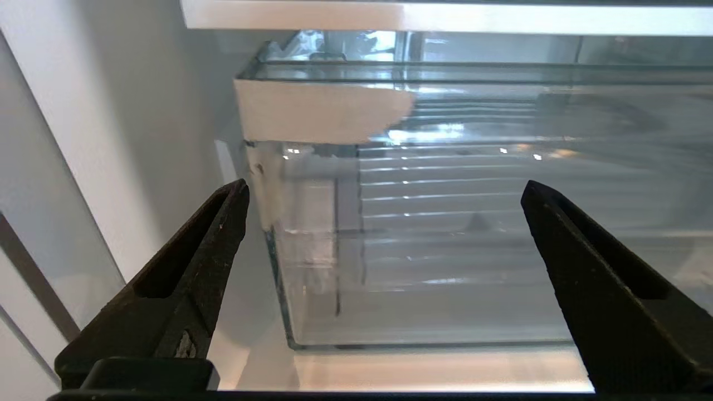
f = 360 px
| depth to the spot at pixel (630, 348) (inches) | 2.9 |
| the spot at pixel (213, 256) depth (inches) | 3.6 |
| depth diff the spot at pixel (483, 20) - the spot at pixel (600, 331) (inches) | 0.9 |
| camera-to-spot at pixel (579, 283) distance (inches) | 3.5 |
